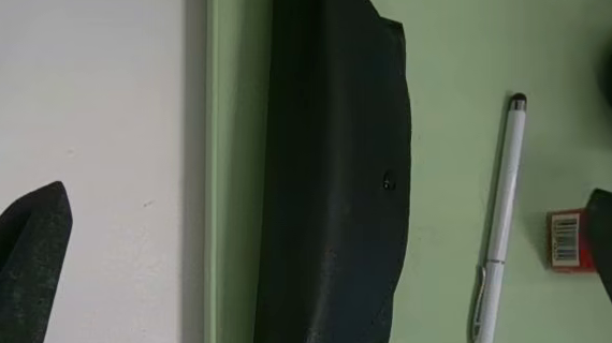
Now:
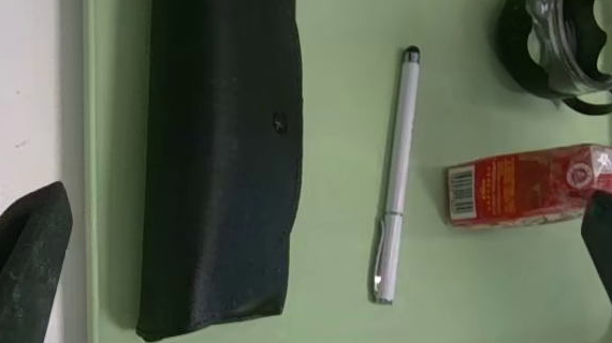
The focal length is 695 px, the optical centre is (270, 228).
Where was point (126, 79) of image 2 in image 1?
[244, 139]
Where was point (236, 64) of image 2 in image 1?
[350, 130]
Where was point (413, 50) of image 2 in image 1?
[520, 98]
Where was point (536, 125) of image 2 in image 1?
out of view
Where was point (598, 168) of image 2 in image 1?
out of view
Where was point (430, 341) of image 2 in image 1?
out of view
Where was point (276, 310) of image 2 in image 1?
out of view
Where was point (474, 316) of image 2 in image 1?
out of view
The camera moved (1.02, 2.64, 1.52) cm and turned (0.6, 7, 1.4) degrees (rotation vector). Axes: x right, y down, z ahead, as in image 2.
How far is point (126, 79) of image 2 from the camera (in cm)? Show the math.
In image 1: (244, 139)
Lens distortion: small
Without the rotation = (244, 139) rotated by (-0.6, -7, -1.4) degrees = (156, 147)
Shift in y = 147 - 79 = 68 px
Pixels from centre = 147 - 228 = -81 px
Depth = (focal length * move down - pixels from centre * move ahead) / shift = (695 * 2.64 - (-81) * 1.52) / 68 = (1834.8 - (-123.12)) / 68 = 1957.92 / 68 = 28.8 cm
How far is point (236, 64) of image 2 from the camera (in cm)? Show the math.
In image 1: (350, 130)
Lens distortion: small
Without the rotation = (350, 130) rotated by (-0.6, -7, -1.4) degrees = (262, 137)
Shift in y = 137 - 64 = 73 px
Pixels from centre = 137 - 228 = -91 px
Depth = (focal length * move down - pixels from centre * move ahead) / shift = (695 * 2.64 - (-91) * 1.52) / 73 = (1834.8 - (-138.32)) / 73 = 1973.12 / 73 = 27.0 cm
